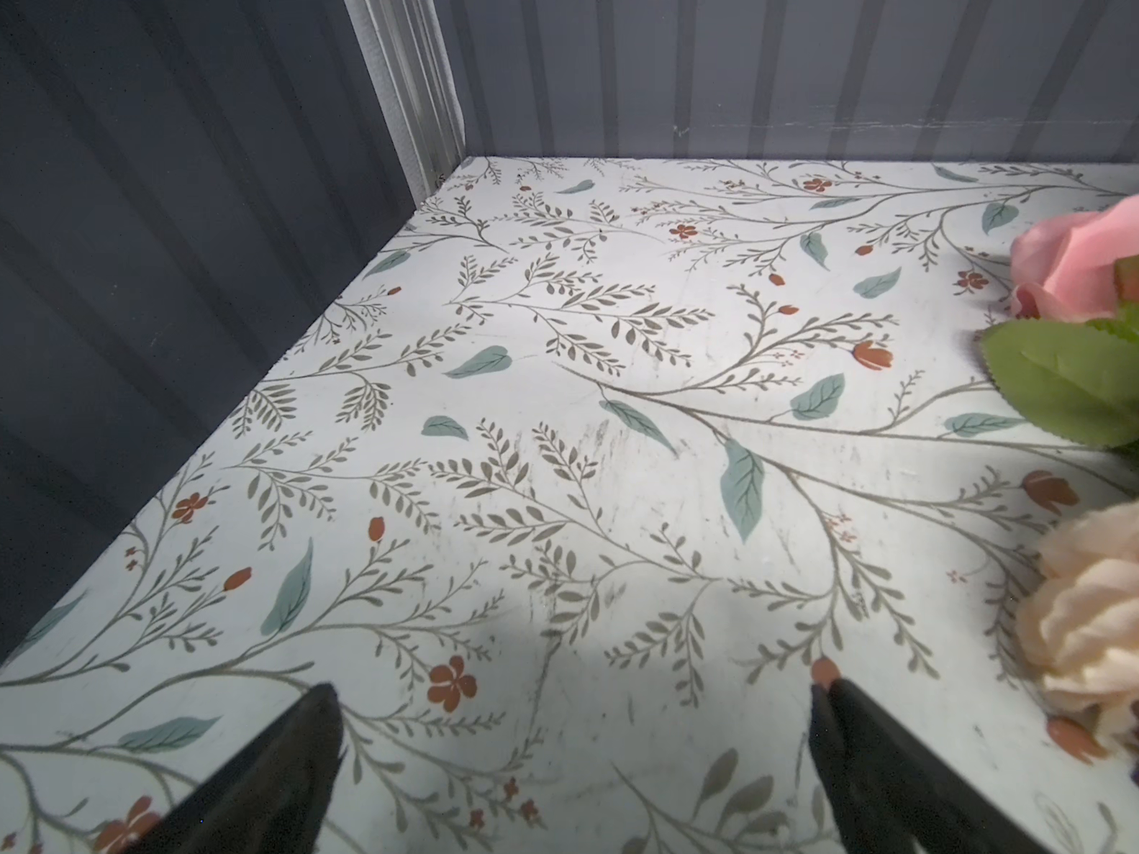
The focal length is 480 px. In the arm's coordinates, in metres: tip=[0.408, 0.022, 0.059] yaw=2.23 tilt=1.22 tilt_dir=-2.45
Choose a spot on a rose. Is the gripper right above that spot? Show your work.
Rose: pixel (1065, 253)
Going straight down, the gripper lands at: (597, 758)
Gap right in the image ≈ 0.182 m
Gap up in the image ≈ 0.139 m
Image right, in the arm's axes = (cos(yaw), sin(yaw)) = (cos(2.23), sin(2.23)) = (-0.612, 0.790)
Image up, in the arm's axes = (-sin(yaw), cos(yaw)) = (-0.790, -0.612)
Move = gap right × image right + gap up × image up = 0.182 × (-0.612, 0.790) + 0.139 × (-0.790, -0.612) = (-0.221, 0.059) m
Goal = tip + move = (0.408, 0.022) + (-0.221, 0.059) = (0.187, 0.081) m
Length of the move = √((-0.221)² + 0.059²) = 0.229 m
Lined up (within 0.02 m)? 0.229 ≥ 0.02, so no
